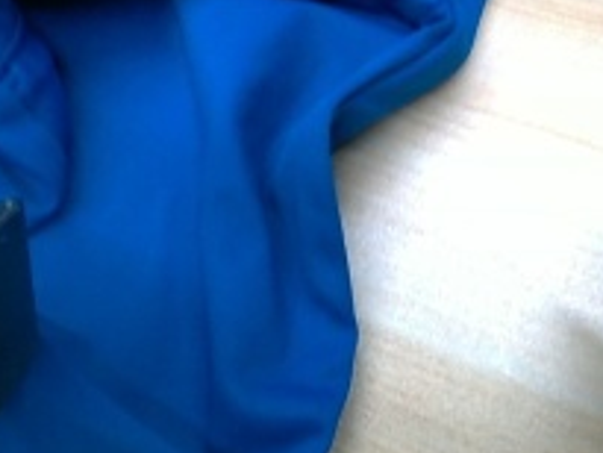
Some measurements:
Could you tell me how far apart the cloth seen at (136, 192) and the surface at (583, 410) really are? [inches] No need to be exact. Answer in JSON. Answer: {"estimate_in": 3}
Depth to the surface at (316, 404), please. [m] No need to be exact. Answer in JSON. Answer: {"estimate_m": 0.09}
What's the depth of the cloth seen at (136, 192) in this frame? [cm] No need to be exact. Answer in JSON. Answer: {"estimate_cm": 10}
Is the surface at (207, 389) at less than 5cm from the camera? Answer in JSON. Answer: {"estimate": false}
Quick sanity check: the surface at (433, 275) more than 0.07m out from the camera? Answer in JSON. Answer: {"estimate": true}
